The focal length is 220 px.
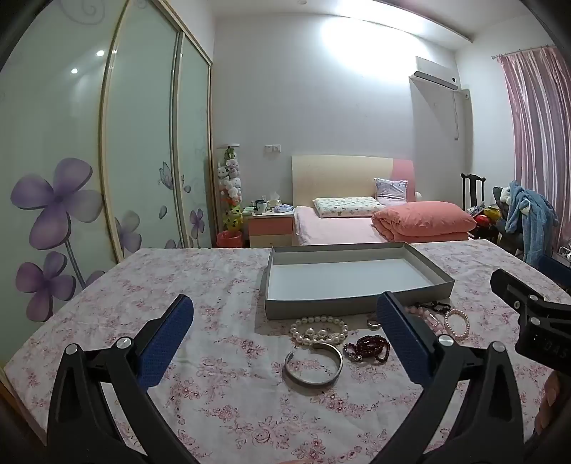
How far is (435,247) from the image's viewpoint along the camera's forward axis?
1.690 ft

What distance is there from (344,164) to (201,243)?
1.679 metres

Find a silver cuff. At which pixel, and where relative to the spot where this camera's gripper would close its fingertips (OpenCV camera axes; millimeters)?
(314,363), offset (34, 116, 88)

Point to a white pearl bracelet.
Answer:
[319,329]

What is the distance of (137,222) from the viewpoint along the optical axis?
103.2 cm

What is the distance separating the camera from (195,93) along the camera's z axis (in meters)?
1.641

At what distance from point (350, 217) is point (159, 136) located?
1.690 metres

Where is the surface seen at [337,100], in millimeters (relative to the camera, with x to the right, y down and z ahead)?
(581, -1464, 2094)

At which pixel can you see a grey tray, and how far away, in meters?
(321, 308), 0.292 meters

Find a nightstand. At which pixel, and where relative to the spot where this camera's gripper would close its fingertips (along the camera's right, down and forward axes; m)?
(271, 228), offset (-0.134, -0.067, 2.007)

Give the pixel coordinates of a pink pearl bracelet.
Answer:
[456,323]

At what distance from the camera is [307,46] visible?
1.886 metres

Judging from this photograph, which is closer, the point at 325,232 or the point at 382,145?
the point at 325,232

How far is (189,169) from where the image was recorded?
1694 mm

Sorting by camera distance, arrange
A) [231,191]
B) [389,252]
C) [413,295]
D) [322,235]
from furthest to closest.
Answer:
[231,191] > [322,235] > [389,252] > [413,295]

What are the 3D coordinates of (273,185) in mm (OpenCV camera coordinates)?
(-124, -505, 2359)

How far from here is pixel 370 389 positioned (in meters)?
0.172

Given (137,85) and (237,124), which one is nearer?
(137,85)

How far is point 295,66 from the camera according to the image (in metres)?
1.970

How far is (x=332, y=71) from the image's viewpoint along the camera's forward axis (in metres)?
1.989

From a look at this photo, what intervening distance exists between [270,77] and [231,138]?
2.752 feet

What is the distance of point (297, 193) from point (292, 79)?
4.342 feet

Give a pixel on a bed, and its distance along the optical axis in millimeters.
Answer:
[357,224], 1740 millimeters
